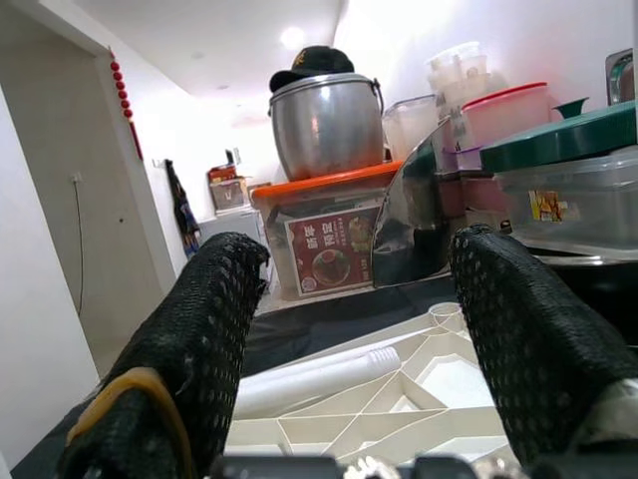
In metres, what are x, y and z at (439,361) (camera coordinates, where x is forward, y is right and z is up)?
(0.522, 0.159, -0.167)

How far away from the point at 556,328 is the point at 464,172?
101.9 centimetres

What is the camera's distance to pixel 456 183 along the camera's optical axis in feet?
3.221

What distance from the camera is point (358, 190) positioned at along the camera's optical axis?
3.055 ft

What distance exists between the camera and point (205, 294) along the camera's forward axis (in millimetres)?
70

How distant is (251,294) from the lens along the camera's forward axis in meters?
0.090

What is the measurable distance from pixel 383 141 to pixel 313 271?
14.95 inches

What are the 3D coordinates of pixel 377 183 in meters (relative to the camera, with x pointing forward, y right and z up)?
(0.927, 0.138, 0.119)

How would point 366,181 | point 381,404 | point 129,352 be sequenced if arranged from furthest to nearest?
point 366,181, point 381,404, point 129,352

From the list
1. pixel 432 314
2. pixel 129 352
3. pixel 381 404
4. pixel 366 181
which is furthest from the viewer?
pixel 366 181

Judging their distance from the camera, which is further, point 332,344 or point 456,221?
point 456,221

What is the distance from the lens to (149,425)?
2.47 inches

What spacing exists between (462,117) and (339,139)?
350 millimetres

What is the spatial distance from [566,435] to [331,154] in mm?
922

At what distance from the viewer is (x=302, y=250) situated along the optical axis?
0.947 metres

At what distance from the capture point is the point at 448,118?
93.7 centimetres

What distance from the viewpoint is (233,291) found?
0.260 ft

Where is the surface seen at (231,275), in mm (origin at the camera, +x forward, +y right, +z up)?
(80, -17, -8)

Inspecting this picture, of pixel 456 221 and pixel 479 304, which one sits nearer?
pixel 479 304

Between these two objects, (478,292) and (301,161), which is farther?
(301,161)

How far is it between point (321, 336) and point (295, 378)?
0.749 ft

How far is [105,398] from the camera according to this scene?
0.062 meters

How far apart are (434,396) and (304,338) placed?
32.9 cm
